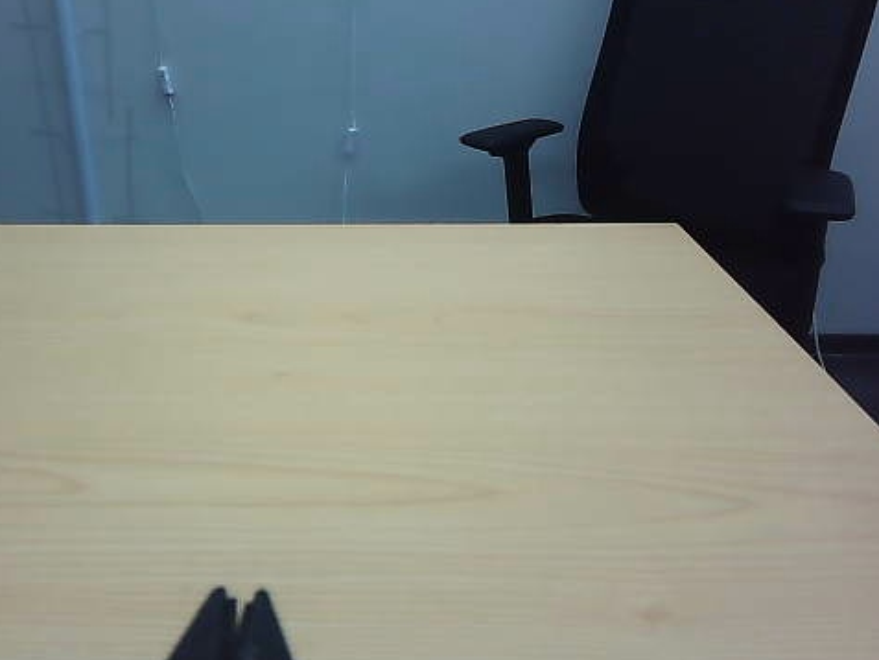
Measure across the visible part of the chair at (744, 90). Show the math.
True size ≈ 43.4 cm
Edge pixels: (597, 70), (845, 104)
Size in pixels = √((845 − 597)² + (104 − 70)²) = 250 px
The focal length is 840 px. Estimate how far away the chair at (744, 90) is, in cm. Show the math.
Depth = focal length × true size / size in pixels = 840 × 43.4 / 250 = 145.8 cm
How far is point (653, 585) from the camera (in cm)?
33.3
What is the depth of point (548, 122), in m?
1.60
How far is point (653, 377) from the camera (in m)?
0.48
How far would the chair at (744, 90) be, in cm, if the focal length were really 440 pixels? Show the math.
Depth = focal length × true size / size in pixels = 440 × 43.4 / 250 = 76.4 cm
